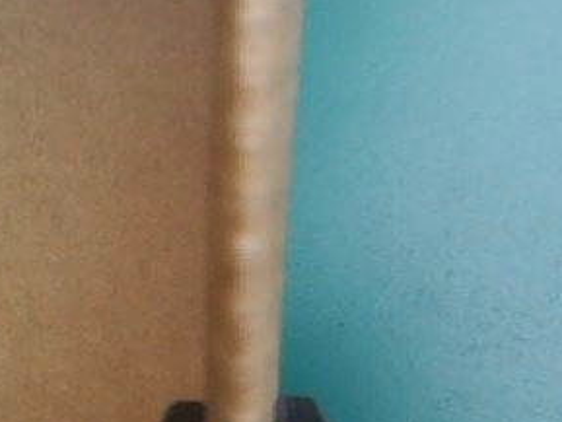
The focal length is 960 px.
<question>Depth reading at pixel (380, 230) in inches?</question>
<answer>15.6</answer>
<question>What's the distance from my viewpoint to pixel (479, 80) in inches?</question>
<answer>16.1</answer>
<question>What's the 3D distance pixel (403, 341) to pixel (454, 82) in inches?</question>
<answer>4.4</answer>
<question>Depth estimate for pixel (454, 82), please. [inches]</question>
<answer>16.2</answer>
